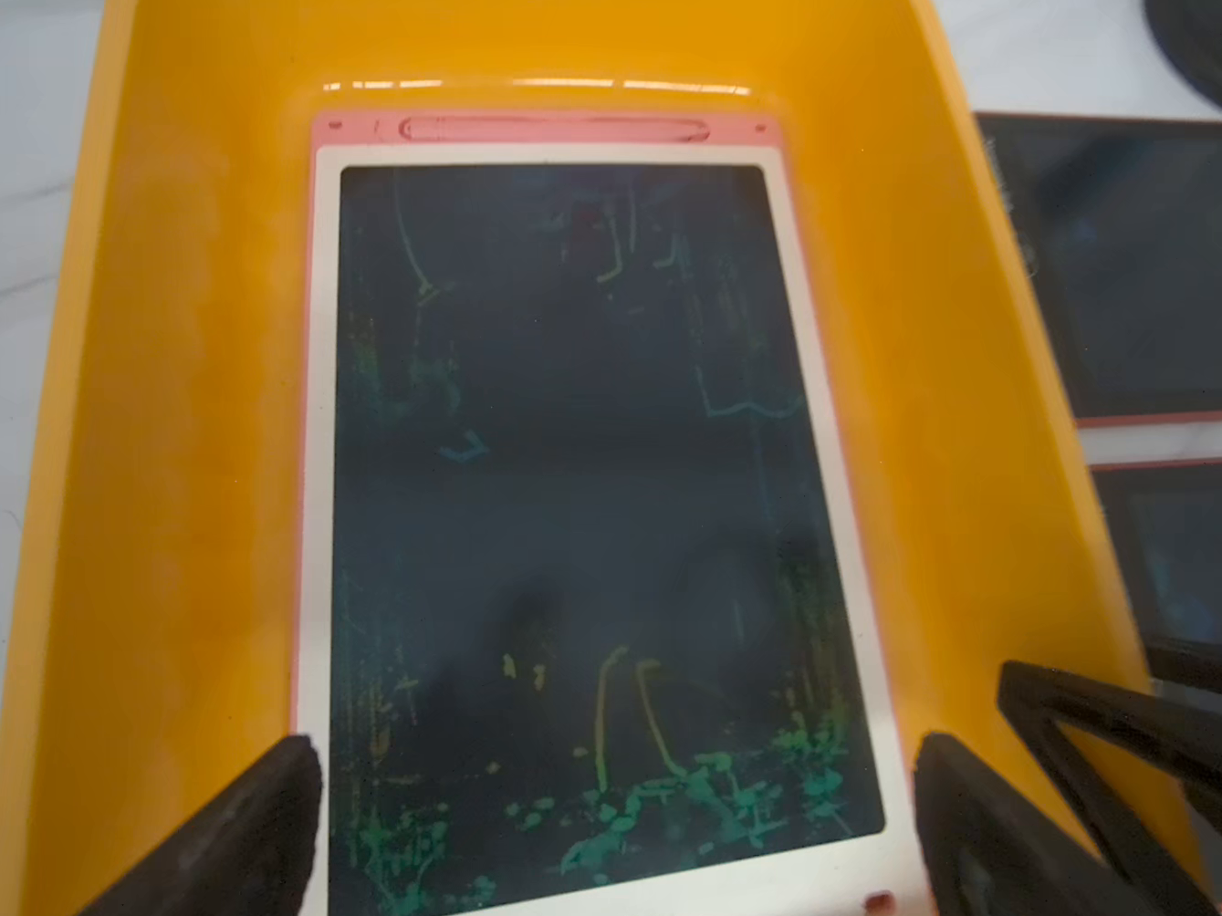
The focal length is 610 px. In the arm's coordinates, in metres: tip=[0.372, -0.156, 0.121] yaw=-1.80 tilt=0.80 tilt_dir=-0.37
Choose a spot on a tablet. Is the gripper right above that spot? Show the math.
Tablet: pixel (596, 699)
Going straight down, the gripper lands at: (575, 708)
Error right in the picture ~ 0.007 m
Error up in the picture ~ 0.003 m
Picture right, in the arm's axes = (cos(yaw), sin(yaw)) = (cos(-1.80), sin(-1.80)) = (-0.227, -0.974)
Picture up, in the arm's axes = (-sin(yaw), cos(yaw)) = (0.974, -0.227)
Move = error right * picture right + error up * picture up = 0.007 * (-0.227, -0.974) + 0.003 * (0.974, -0.227) = (0.001, -0.007) m
New position = tip + move = (0.372, -0.156) + (0.001, -0.007) = (0.373, -0.163) m
Length of the move = sqrt(0.001**2 + (-0.007)**2) = 0.007 m
Lined up (within 0.02 m)? 0.007 < 0.02, so yes
